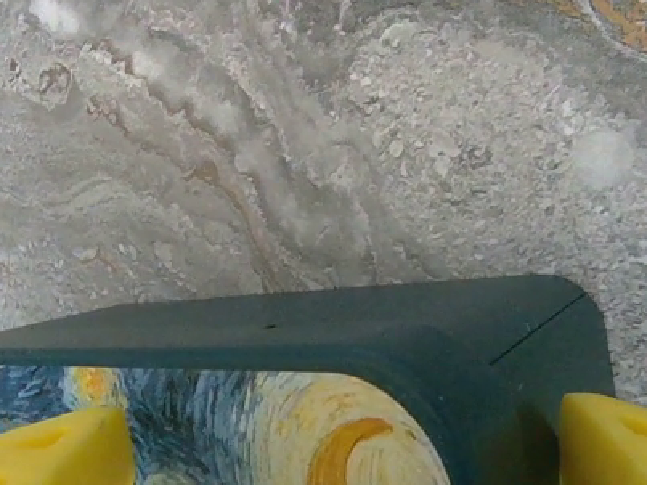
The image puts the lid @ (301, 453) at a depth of three inches.
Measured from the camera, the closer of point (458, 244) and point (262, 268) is point (458, 244).
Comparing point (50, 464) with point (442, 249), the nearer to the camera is point (50, 464).
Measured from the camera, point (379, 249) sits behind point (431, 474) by three inches.
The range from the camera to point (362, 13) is six inches.
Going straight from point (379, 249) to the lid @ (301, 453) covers three inches.
